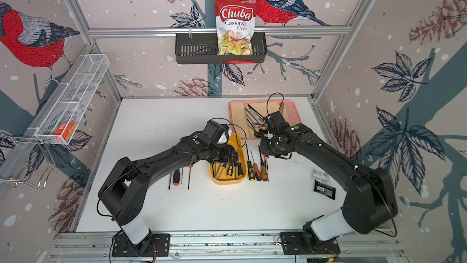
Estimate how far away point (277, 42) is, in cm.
104.3
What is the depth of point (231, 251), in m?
0.74
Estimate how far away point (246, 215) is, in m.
0.83
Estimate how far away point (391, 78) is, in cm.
76.2
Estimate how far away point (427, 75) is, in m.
0.64
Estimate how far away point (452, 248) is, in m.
0.58
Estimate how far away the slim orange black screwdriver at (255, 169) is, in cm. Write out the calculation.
Opposite edges: (251, 157), (259, 181)
Physical span: about 11.7 cm
Span in the image = sqrt((259 - 251)^2 + (181 - 157)^2) = 25 px
Focal length: about 210 px
Distance = focal length * physical span / span in the image = 210 * 11.7 / 25 = 98.3 cm
